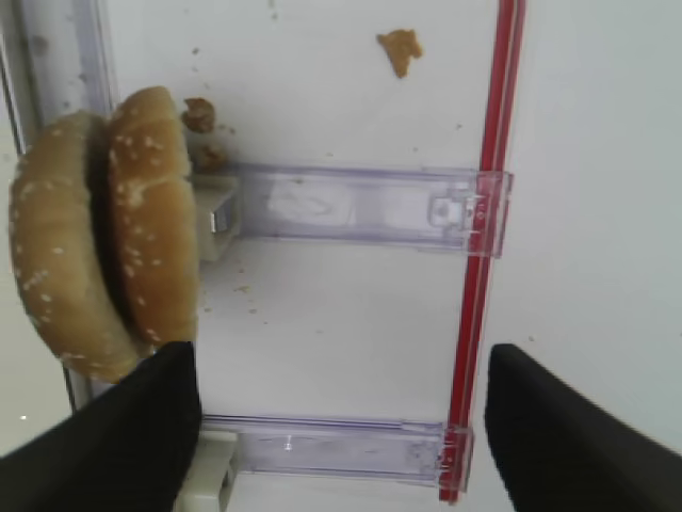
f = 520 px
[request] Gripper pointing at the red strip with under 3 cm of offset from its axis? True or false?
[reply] false
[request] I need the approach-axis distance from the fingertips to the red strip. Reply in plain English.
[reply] Counting only the direction the gripper points, the red strip is ahead of the jaw tips by 11.9 cm.
